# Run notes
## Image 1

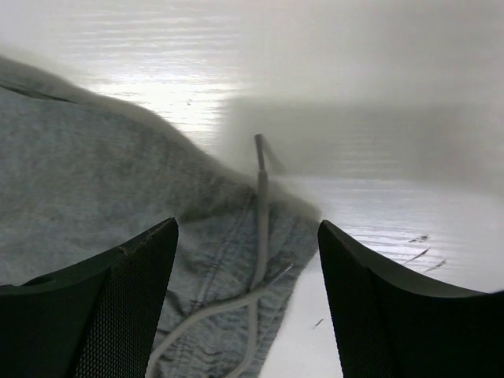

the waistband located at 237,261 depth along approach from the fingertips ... 10 mm.
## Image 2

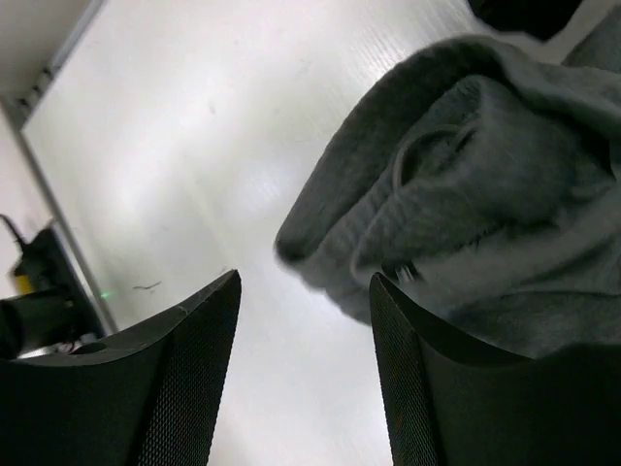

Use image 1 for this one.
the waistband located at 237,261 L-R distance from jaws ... 8 mm left.
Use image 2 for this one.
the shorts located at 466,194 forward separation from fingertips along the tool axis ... 56 mm.
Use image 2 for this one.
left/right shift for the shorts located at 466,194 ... 80 mm right.
